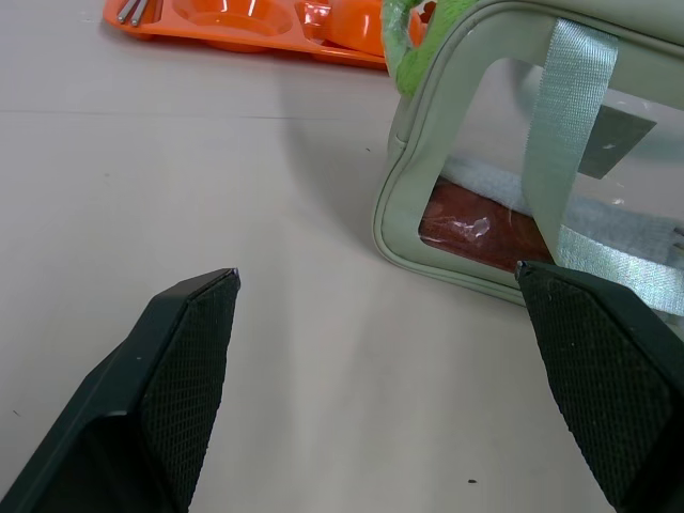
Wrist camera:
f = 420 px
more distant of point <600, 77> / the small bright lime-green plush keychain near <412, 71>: small bright lime-green plush keychain near <412, 71>
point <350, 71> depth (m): 0.41
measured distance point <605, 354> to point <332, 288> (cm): 16
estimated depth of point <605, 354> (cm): 7
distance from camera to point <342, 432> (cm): 17
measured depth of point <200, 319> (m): 0.08
